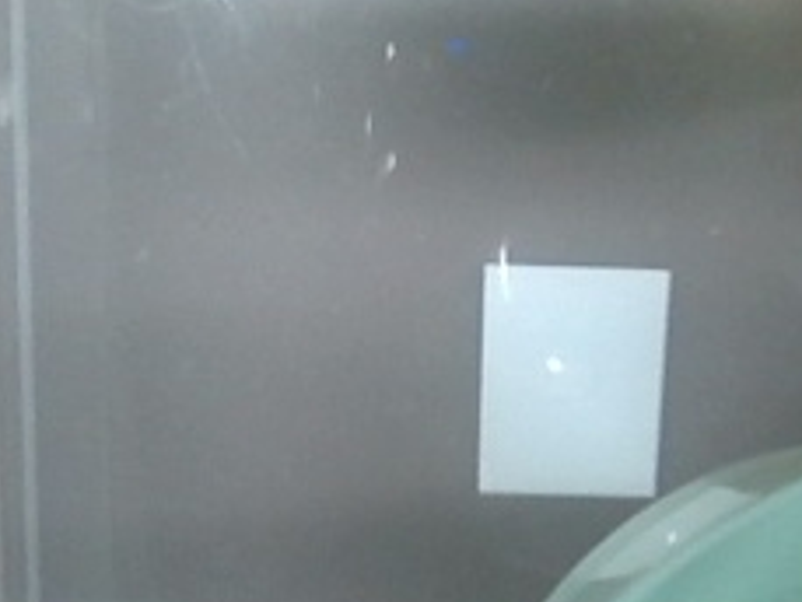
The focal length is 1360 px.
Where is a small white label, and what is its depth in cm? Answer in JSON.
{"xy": [576, 334], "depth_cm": 26.2}
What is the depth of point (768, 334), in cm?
26.4
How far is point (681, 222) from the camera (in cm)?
25.7
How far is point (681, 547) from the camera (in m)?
0.153
